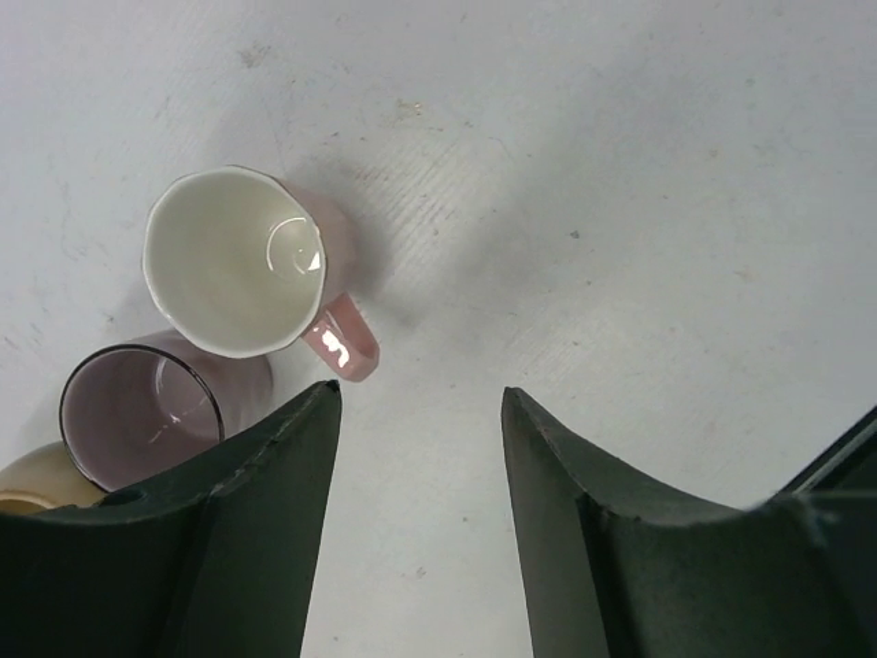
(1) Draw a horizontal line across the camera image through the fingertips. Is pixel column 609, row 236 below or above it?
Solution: Above
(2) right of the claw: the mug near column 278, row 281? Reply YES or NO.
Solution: NO
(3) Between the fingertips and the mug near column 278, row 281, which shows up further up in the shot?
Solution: The mug near column 278, row 281
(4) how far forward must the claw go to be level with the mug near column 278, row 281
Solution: About 0.163 m
